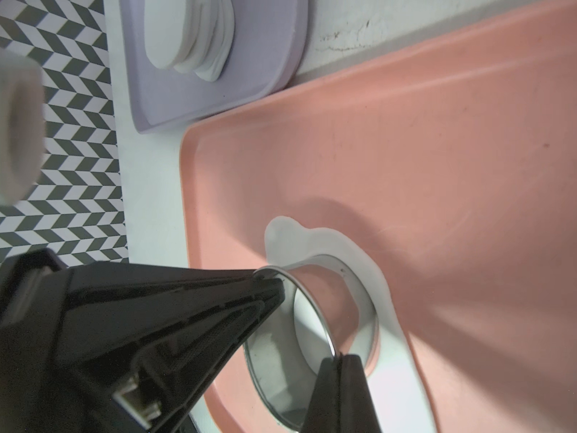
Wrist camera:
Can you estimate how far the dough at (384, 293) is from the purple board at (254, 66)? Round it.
Looks like 6 inches.
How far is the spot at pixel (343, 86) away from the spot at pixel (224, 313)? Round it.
Approximately 5 inches.
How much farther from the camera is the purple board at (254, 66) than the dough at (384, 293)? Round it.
About 2 inches.
